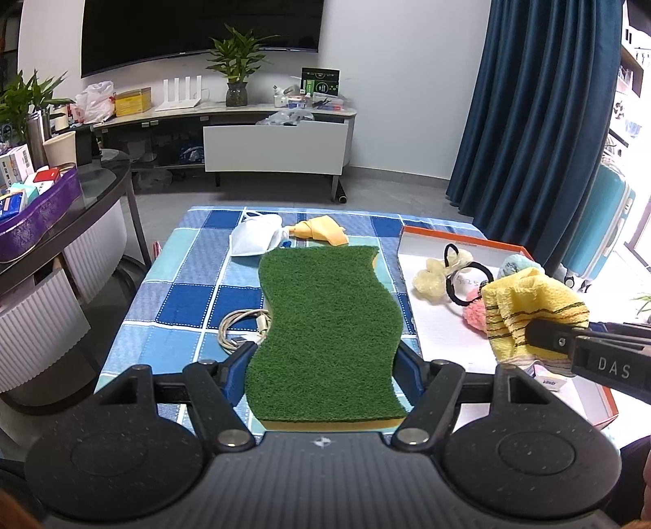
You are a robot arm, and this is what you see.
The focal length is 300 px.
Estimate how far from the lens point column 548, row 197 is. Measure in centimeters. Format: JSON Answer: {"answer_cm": 90.9}
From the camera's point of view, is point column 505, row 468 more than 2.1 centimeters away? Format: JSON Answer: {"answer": true}
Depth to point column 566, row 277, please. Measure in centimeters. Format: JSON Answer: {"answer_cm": 112.8}
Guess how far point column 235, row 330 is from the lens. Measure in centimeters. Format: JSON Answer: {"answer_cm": 29.9}
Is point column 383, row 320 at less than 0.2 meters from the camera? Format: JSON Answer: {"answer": true}
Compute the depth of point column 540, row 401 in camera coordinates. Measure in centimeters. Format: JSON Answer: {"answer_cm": 6.7}
